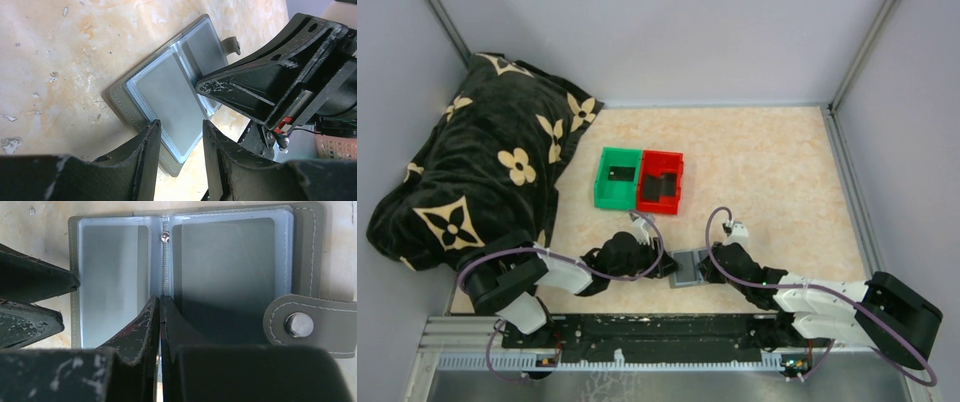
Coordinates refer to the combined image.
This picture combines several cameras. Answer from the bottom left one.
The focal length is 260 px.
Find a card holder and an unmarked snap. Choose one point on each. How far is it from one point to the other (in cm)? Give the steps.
Card holder: pixel (226, 262), depth ≈ 13.1 cm
Unmarked snap: pixel (298, 324), depth ≈ 11.3 cm
Gap across the image ≈ 3.9 cm
Depth gap = 13.1 − 11.3 = 1.8 cm
Distance = √(gap across the image² + depth gap²) = √(3.9² + 1.8²) = 4.3 cm
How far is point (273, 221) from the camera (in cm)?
11.9
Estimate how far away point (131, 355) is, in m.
0.07
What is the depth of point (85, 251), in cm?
18.1
